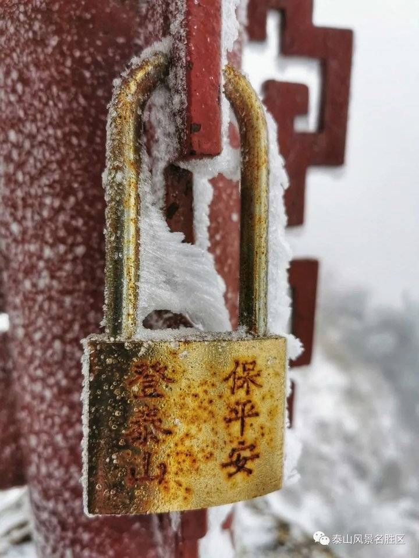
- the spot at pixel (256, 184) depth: 122 mm
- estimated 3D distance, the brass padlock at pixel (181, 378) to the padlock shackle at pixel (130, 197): 37 mm
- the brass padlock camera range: 114 mm
